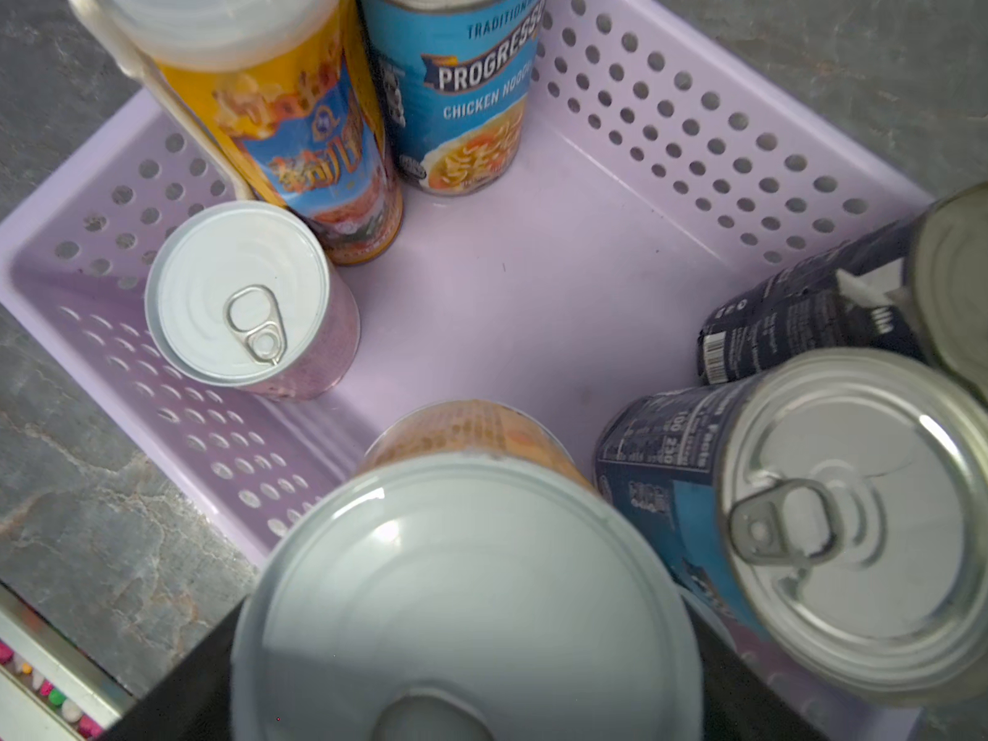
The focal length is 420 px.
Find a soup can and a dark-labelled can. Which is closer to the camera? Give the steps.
Soup can: pixel (249, 302), depth ~ 17.3 cm
Dark-labelled can: pixel (932, 291), depth ~ 12.6 cm
Depths: 12.6 < 17.3
Closer: dark-labelled can
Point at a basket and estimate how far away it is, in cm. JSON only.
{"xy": [541, 291], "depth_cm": 23.6}
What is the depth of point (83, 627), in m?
0.207
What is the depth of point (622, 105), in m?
0.210
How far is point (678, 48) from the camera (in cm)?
17.6
